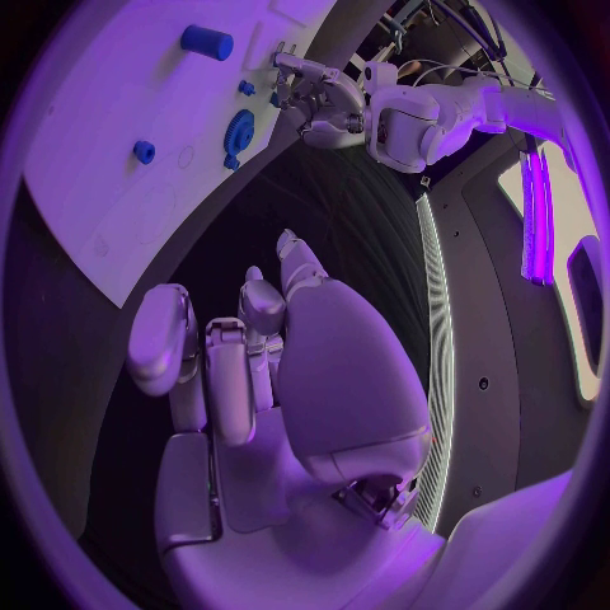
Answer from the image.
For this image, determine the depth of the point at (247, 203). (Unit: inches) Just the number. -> 23.6
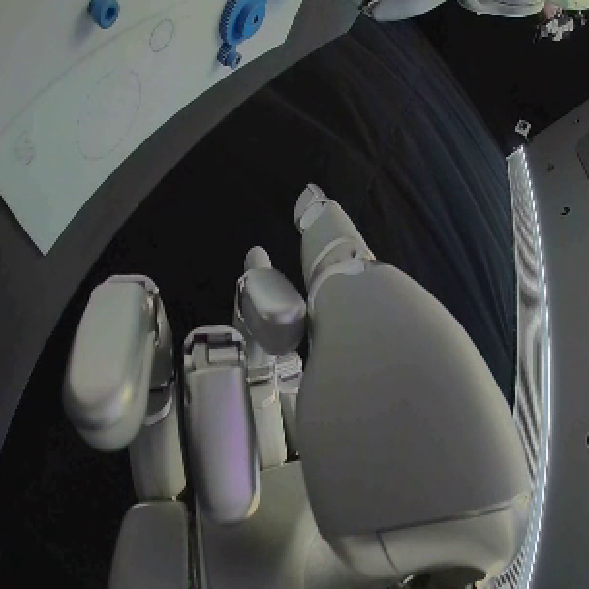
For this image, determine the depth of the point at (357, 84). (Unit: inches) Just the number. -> 37.7
